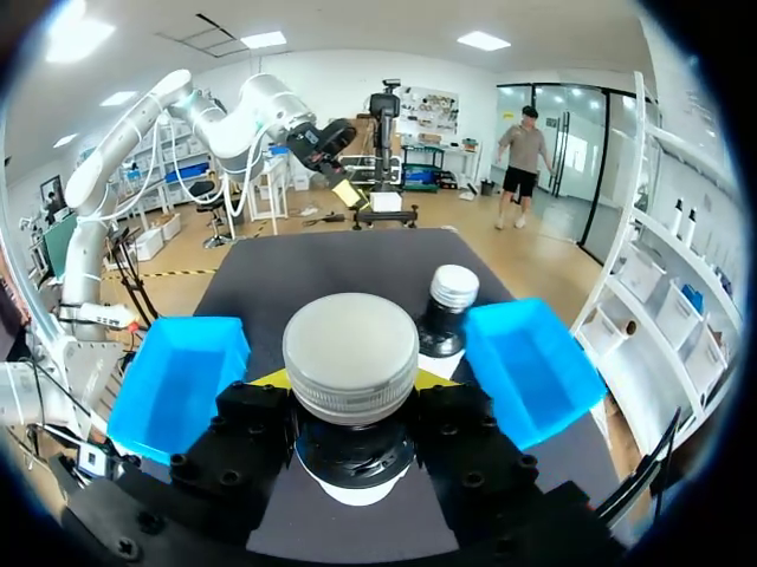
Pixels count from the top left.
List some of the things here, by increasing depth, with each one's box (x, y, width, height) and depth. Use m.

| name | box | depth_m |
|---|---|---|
| blue plastic bin | [465, 299, 141, 151] | 0.306 |
| black office chair | [189, 181, 43, 68] | 2.086 |
| white storage bin | [161, 214, 20, 28] | 2.285 |
| white storage bin | [175, 143, 14, 15] | 3.083 |
| cardboard box | [341, 115, 61, 41] | 3.442 |
| pegboard | [397, 86, 62, 50] | 3.540 |

